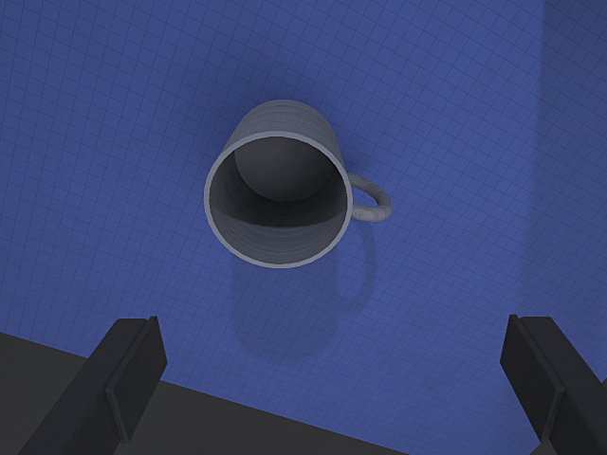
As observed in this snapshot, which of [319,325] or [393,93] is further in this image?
[319,325]

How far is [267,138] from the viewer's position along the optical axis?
338 mm

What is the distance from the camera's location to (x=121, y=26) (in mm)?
307

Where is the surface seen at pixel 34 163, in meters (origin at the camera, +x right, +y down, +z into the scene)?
(-0.216, -0.051, 0.351)

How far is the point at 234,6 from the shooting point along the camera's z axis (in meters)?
0.301

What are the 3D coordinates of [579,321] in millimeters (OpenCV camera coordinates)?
(291, 99, 426)

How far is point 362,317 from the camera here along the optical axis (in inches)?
16.57

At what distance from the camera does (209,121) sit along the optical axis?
33.7 centimetres

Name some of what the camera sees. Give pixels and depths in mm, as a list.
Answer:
- mug (285,188): 357 mm

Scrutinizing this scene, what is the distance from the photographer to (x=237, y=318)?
42.0 cm

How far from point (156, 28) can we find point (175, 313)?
0.252 metres

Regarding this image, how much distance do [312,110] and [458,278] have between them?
21.6 cm

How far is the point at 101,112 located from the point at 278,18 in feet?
0.506

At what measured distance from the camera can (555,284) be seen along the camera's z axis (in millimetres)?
406

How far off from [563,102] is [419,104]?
11.8 centimetres

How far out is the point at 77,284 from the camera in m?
0.402
